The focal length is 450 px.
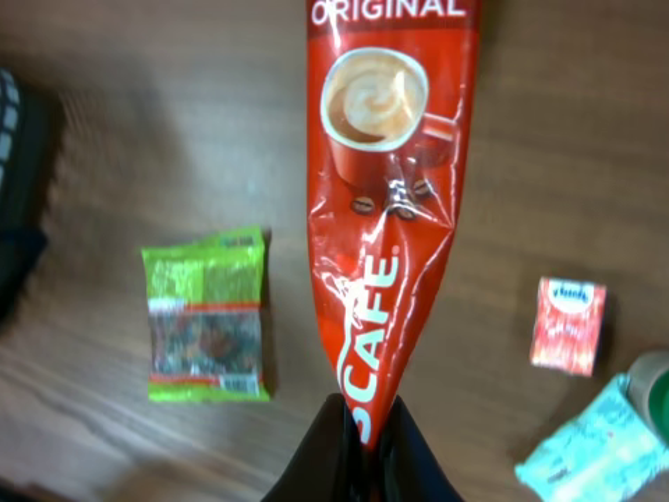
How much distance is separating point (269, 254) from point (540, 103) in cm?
30.5

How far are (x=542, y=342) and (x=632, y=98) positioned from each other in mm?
234

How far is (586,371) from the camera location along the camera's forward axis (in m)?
0.360

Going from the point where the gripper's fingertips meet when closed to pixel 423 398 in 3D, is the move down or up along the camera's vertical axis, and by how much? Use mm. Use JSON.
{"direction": "down", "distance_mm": 106}

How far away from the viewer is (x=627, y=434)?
1.147ft

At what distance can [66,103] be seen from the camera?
0.575 meters

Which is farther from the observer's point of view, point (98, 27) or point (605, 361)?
point (98, 27)

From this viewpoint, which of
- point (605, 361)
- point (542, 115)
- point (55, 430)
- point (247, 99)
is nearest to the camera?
point (605, 361)

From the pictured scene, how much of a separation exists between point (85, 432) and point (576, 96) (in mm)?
634

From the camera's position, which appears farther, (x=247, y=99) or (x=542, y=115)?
(x=247, y=99)

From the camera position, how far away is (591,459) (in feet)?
1.195

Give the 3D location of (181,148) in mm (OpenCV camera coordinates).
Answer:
(-171, -115, 521)

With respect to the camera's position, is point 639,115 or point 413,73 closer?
point 413,73

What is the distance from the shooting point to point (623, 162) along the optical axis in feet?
1.264

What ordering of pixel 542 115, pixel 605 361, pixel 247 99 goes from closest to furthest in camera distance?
pixel 605 361
pixel 542 115
pixel 247 99

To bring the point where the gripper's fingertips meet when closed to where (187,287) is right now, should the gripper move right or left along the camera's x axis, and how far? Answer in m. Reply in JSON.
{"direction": "left", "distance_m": 0.166}

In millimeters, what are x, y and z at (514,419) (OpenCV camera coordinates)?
(165, 153, 401)

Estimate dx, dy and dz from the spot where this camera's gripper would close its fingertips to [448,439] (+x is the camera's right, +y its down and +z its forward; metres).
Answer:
(0.101, 0.143, 0.323)

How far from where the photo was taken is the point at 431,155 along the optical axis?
0.077m

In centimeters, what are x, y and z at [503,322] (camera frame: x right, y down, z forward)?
(15.7, 6.7, 40.8)

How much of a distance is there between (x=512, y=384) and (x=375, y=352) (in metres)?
0.374

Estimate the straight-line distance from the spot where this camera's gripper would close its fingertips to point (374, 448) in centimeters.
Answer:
1.6

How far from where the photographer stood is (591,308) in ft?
1.178

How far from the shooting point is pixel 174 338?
1.669 feet

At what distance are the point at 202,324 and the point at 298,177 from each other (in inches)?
7.42

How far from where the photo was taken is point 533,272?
0.403 metres

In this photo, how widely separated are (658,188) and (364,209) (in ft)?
1.340
